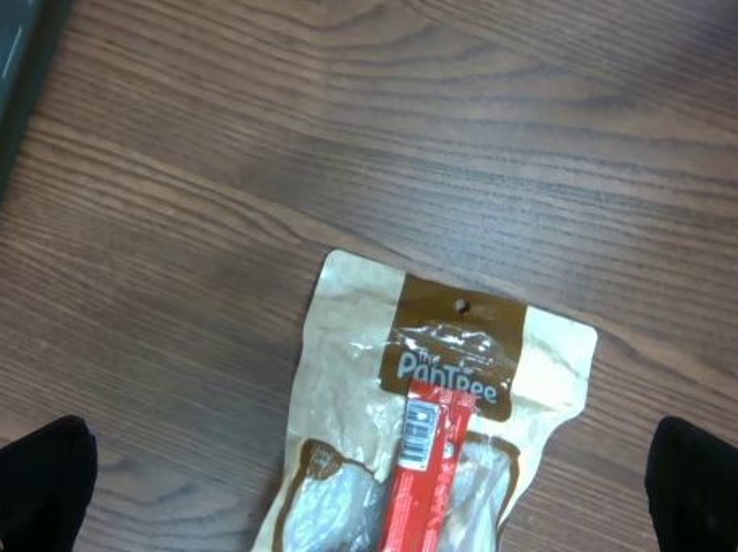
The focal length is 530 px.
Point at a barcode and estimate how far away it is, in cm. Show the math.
Location: (420, 412)
Endpoints: (413, 469), (424, 402)
Span in the image = √((424 − 413)² + (469 − 402)²) = 68 px
Real span ≈ 3.3 cm
Depth = focal length × real span / span in the image = 530 × 3.3 / 68 = 25.7 cm
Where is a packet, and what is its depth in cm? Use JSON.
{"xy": [399, 328], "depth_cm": 27.0}
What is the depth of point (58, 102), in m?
0.285
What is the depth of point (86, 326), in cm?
28.9
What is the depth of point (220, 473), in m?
0.292
